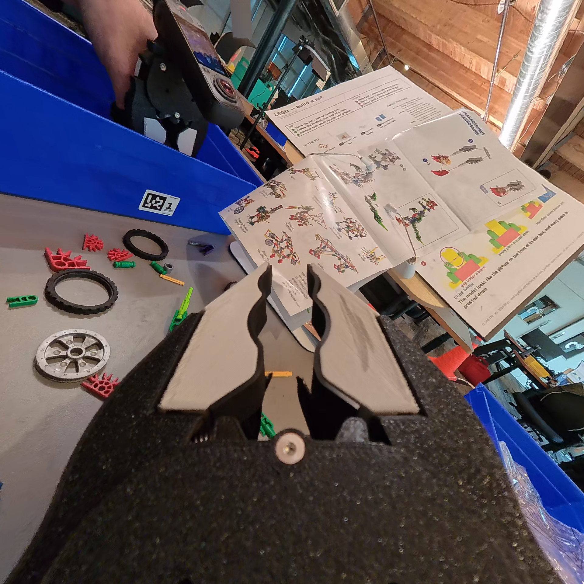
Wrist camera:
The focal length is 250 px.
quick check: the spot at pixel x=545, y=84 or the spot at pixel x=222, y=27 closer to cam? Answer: the spot at pixel x=545, y=84
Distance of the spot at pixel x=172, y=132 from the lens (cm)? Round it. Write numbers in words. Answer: thirty centimetres
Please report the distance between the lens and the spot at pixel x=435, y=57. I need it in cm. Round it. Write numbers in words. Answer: four hundred sixty-two centimetres
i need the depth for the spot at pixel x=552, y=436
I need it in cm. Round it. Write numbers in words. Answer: two hundred fifty-four centimetres
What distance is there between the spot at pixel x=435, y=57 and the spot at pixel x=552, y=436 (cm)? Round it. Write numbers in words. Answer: six hundred twenty-six centimetres
